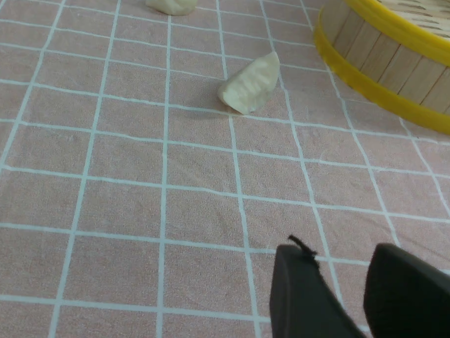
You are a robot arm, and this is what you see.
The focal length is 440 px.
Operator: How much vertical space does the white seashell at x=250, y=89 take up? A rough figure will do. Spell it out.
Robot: Sixteen millimetres.
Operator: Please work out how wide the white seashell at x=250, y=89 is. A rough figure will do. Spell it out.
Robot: Thirty-two millimetres.
